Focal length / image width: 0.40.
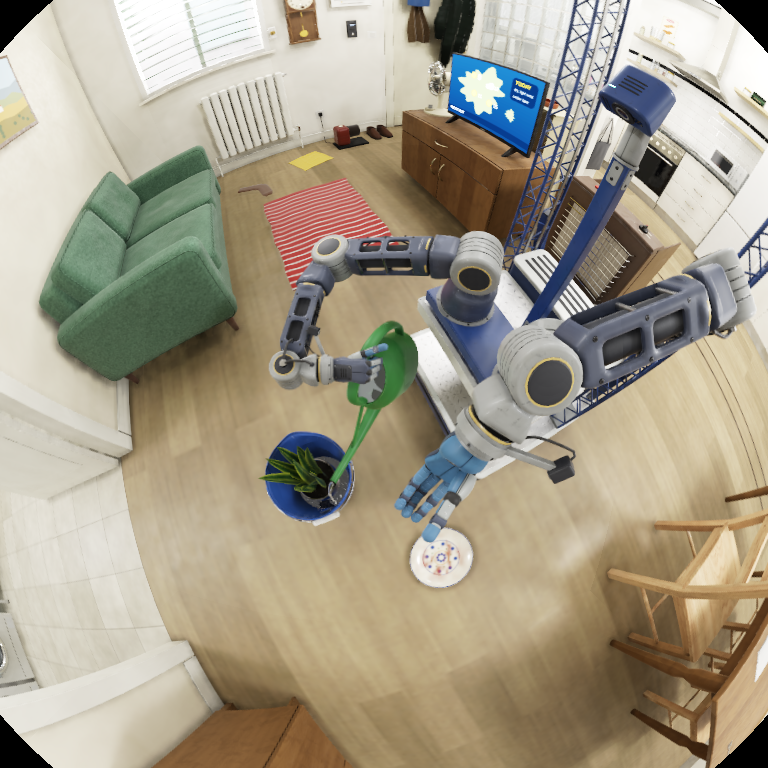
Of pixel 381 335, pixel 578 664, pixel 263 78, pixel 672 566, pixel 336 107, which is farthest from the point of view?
pixel 336 107

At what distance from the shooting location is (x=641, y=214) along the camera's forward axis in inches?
76.74

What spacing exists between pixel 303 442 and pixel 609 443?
1343 millimetres

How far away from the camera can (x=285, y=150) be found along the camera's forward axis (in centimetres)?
227.0

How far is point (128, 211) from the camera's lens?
1.187m

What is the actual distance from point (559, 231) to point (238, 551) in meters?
1.875

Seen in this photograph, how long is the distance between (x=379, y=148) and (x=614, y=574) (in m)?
3.387

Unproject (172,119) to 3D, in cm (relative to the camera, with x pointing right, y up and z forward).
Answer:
(-179.7, 224.7, 143.4)

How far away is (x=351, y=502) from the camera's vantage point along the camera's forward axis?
1.100m

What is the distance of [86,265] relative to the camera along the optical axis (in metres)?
0.802

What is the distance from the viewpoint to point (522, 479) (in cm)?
111.1

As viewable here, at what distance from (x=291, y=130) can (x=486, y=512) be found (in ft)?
10.597

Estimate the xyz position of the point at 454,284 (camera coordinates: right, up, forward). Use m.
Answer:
(0.173, 0.244, 0.708)

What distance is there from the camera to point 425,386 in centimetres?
111.4

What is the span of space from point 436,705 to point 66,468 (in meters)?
2.017

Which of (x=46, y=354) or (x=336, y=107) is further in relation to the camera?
(x=336, y=107)

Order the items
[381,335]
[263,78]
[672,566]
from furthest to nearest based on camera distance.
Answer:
[263,78]
[672,566]
[381,335]

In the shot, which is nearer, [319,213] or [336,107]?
[319,213]

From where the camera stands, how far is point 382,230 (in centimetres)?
166.7

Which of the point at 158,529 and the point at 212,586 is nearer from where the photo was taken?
the point at 212,586

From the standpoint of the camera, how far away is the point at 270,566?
0.995m

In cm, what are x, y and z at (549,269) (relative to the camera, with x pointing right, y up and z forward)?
(51.6, 35.7, 81.1)

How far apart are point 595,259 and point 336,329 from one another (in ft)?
3.845
